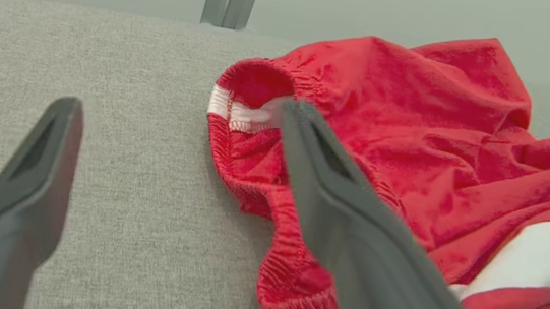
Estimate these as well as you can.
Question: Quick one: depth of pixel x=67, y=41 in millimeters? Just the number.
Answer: 341

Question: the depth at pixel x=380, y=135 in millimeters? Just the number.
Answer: 326

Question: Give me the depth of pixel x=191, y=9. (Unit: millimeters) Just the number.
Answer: 732

